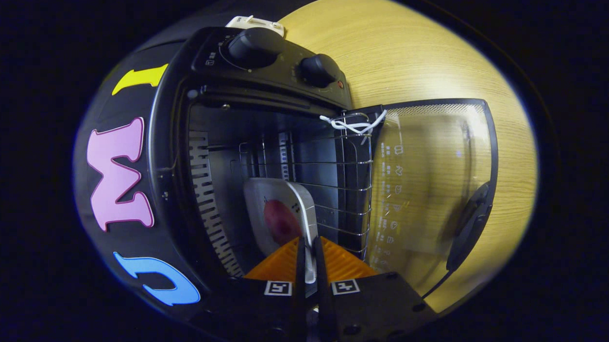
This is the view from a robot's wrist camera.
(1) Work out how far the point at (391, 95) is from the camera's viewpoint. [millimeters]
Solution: 141 millimeters.
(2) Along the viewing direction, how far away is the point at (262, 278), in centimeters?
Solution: 6.9 centimeters.
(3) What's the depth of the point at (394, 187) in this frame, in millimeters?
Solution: 148 millimeters.
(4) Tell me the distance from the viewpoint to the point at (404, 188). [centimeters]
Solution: 14.1 centimeters.
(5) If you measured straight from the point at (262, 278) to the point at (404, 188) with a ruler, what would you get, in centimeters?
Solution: 15.9 centimeters.
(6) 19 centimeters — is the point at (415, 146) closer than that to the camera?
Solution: Yes.
